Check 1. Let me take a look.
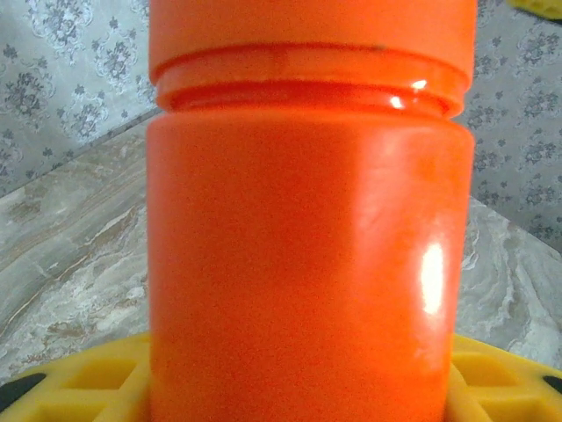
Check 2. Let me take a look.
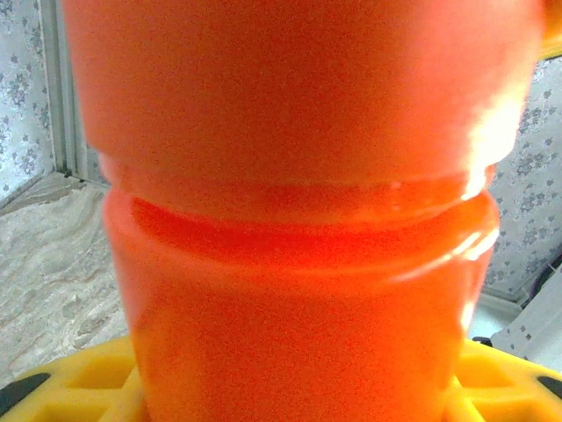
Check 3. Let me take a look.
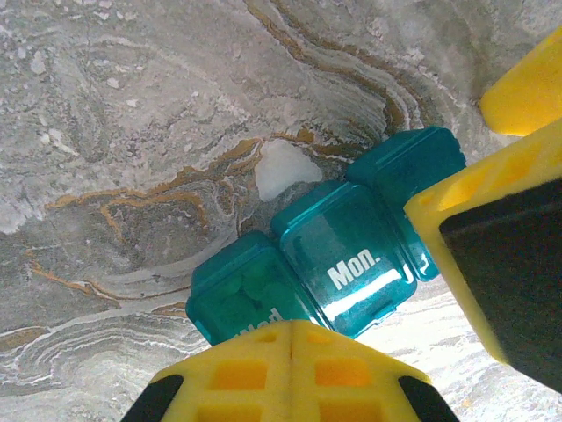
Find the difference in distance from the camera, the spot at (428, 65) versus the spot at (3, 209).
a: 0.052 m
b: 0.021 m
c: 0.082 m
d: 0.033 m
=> b: 0.021 m
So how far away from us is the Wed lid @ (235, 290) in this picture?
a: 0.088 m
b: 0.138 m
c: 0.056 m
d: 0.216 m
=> a: 0.088 m
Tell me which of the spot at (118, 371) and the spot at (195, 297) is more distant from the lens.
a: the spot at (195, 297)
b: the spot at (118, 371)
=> b: the spot at (118, 371)
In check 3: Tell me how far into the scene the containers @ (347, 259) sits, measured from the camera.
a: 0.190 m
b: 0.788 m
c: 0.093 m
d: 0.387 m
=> c: 0.093 m
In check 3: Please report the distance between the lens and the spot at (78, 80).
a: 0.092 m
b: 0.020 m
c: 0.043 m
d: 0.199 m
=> a: 0.092 m
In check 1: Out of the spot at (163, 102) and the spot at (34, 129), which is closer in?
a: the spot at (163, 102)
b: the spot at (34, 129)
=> a: the spot at (163, 102)
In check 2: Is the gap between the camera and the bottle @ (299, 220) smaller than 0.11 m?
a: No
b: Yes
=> b: Yes
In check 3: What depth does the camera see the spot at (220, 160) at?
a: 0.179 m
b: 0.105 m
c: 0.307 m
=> b: 0.105 m
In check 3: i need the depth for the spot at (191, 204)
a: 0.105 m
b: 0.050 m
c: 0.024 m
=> a: 0.105 m
